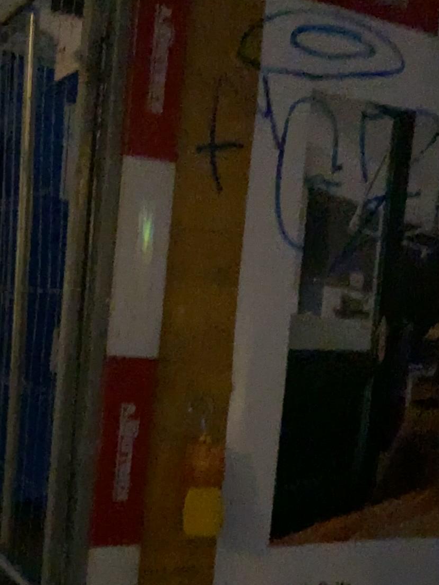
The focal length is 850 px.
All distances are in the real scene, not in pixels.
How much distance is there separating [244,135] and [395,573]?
1438 millimetres

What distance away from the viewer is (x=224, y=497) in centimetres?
232

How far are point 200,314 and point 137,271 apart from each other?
0.23 m

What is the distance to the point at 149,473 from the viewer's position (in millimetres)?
2203

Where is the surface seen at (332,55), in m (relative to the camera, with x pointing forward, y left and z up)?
(2.45, -0.31, 0.65)

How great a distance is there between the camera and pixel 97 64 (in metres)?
2.14

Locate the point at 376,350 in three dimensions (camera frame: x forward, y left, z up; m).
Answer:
(2.57, -0.47, -0.18)

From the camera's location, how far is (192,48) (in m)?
2.22

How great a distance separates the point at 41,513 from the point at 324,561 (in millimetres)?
871

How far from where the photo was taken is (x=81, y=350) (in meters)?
2.12

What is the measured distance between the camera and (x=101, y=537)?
7.03ft

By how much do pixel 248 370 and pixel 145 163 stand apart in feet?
2.05

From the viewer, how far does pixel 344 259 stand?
2.52m

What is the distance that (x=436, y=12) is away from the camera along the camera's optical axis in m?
2.65

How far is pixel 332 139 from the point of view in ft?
8.11

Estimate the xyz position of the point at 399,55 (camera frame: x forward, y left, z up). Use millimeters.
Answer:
(2573, -519, 680)
